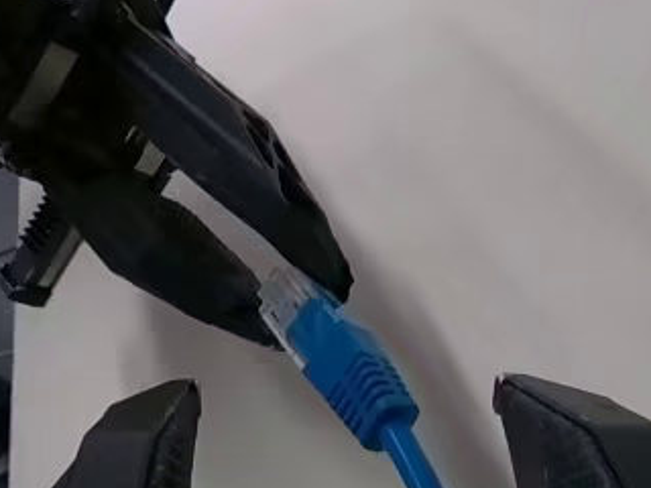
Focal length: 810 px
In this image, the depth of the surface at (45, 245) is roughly 0.195m.
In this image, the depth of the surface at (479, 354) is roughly 0.185m.
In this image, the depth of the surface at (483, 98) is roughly 0.245m.
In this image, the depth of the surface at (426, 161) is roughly 0.236m.
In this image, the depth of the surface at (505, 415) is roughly 0.103m.
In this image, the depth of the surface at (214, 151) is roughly 0.152m.
